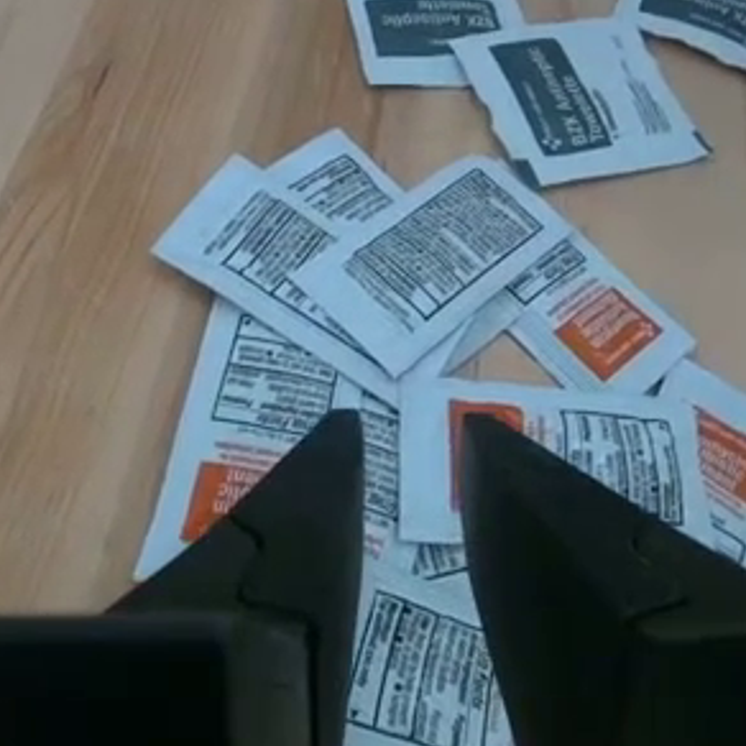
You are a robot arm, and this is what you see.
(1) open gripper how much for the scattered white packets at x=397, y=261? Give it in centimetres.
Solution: 3.0
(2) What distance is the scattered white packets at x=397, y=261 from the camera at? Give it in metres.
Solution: 0.178
